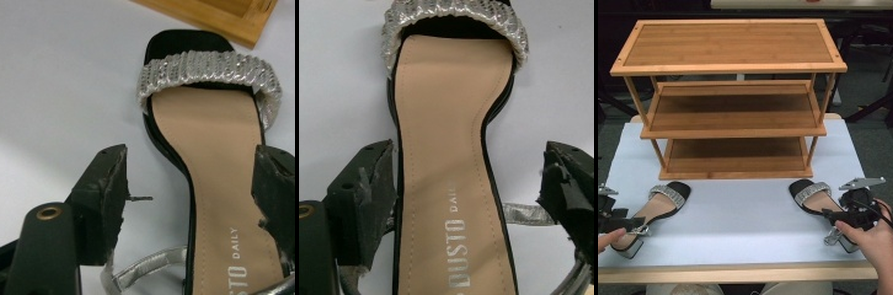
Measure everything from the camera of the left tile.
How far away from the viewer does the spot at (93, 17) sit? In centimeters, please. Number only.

25.2

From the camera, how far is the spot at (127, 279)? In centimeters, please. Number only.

15.8

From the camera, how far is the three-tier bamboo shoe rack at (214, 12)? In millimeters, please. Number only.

235

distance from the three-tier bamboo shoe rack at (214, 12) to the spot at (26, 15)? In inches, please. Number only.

6.9

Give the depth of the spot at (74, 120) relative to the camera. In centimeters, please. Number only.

21.5

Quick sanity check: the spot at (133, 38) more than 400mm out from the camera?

No

